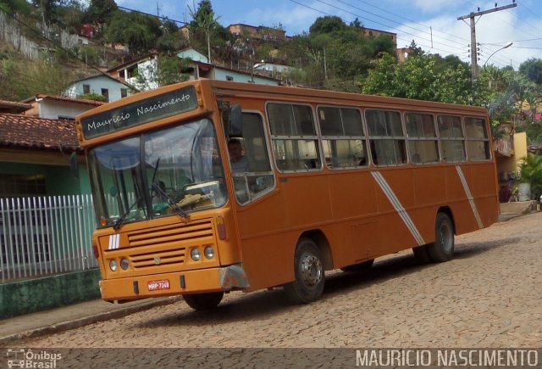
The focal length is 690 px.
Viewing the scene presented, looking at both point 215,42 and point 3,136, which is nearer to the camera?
point 3,136

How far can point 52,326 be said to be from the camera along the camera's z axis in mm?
10336

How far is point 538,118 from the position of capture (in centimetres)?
7438

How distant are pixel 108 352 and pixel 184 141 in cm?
280

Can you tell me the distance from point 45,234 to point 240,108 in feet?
17.1

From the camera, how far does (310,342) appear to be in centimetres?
732

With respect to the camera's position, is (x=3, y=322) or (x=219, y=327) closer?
(x=219, y=327)

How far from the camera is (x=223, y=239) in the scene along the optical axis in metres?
8.55

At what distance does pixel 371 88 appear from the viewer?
29.6 metres

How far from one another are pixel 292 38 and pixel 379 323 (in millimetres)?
72725

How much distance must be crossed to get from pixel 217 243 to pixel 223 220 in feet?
0.98

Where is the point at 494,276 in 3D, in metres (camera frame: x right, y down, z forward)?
(3.59, 1.48, 11.02)

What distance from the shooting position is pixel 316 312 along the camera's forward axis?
9.21 m

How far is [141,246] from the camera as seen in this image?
30.1 feet

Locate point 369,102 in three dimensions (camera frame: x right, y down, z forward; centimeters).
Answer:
(177, -147, 1228)

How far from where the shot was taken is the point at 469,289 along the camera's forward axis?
989 centimetres

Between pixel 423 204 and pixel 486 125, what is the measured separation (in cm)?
418

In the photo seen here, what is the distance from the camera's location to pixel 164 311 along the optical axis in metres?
11.7

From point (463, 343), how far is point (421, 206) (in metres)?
6.93

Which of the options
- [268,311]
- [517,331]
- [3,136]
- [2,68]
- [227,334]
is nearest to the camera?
[517,331]

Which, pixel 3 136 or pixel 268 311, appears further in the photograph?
pixel 3 136

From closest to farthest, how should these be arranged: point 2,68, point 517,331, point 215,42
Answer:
point 517,331
point 2,68
point 215,42

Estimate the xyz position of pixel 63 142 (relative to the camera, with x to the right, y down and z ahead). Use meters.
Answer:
(-4.90, -0.98, 16.23)
